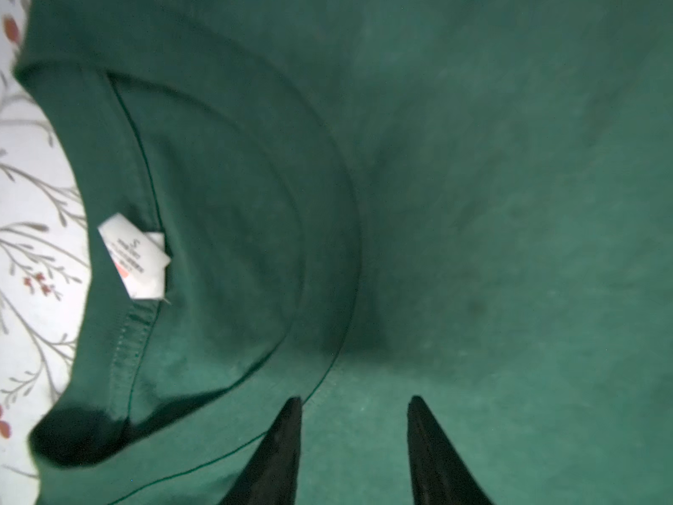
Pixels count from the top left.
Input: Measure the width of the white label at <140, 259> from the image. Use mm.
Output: It measures about 18 mm.
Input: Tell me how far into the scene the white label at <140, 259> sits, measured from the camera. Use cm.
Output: 11.8 cm or so.
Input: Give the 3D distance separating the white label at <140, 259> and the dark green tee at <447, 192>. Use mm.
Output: ~128 mm
